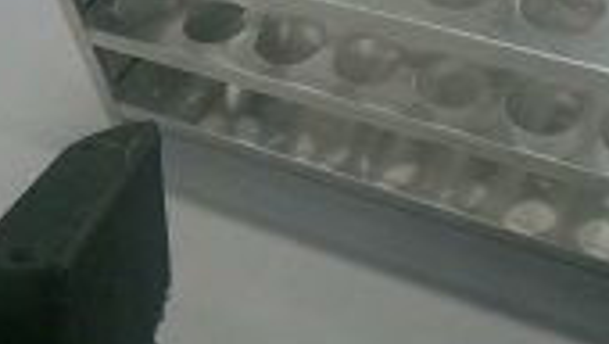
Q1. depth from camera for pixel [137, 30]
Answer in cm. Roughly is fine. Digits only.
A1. 22

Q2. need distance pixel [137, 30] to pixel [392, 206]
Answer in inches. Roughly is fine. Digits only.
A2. 3

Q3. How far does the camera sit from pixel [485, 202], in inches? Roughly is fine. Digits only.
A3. 8

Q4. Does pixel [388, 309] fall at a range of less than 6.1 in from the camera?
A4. no

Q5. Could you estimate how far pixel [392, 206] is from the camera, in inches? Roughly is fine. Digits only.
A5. 9

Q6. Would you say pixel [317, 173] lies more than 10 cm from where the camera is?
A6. yes

